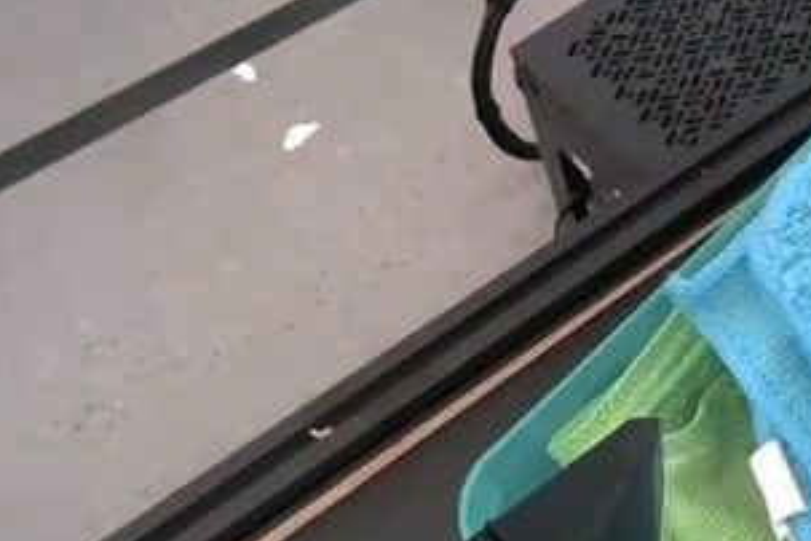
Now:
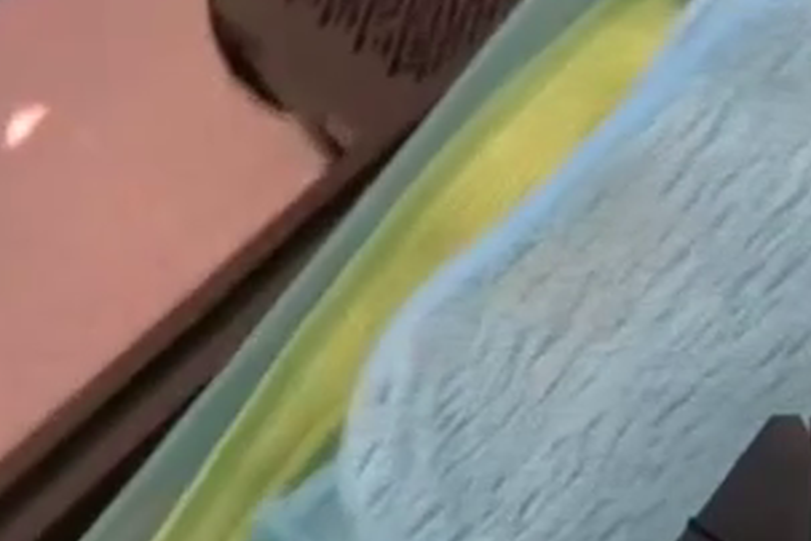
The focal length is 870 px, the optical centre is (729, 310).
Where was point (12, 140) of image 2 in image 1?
[288, 145]
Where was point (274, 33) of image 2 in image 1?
[554, 77]
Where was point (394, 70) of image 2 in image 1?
[644, 118]
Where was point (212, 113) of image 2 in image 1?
[447, 147]
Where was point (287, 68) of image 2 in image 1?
[558, 105]
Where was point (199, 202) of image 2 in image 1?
[423, 219]
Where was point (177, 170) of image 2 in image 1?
[411, 189]
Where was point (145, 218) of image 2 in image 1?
[378, 225]
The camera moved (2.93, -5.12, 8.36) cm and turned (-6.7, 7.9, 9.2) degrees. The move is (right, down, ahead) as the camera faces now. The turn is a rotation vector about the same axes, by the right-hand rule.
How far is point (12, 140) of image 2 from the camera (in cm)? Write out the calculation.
Same point in image 1: (288, 145)
Lens distortion: too large to triangulate
Depth by eye ≈ 110.6 cm
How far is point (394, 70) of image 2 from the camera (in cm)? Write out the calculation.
Same point in image 1: (644, 118)
Lens distortion: small
With the camera's turn undone = (644, 118) rotated by (6.7, -7.9, -9.2) degrees = (476, 29)
Shift in x = 476 - 394 = 82 px
Pixels from centre = 476 - 729 = -253 px
Depth = (focal length · move right - pixels from centre · move ahead) / shift = (870 · 2.93 - (-253) · 8.36) / 82 = (2549.1 - (-2115.08)) / 82 = 4664.18 / 82 = 56.9 cm
